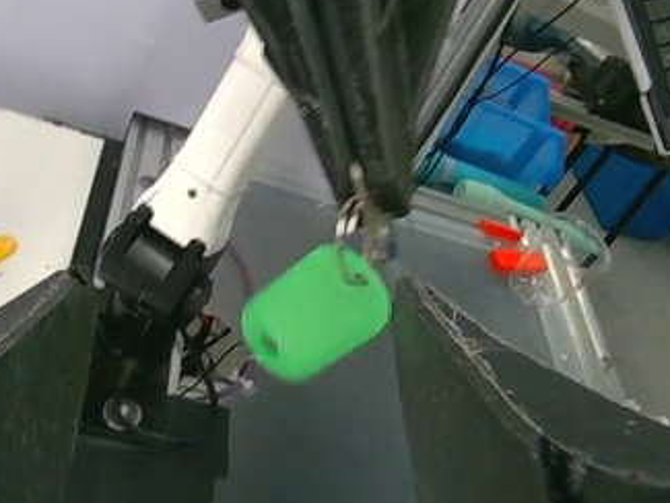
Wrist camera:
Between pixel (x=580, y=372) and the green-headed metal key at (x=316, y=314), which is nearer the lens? The green-headed metal key at (x=316, y=314).
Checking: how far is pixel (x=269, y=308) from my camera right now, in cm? Around 17.6 centimetres.
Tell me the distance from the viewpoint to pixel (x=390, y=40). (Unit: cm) Around 17.8 centimetres.
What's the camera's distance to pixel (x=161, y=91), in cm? Around 86.1 centimetres.
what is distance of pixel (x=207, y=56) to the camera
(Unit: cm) Around 83.4 centimetres.
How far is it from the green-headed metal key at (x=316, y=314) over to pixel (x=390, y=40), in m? Around 0.062 metres.
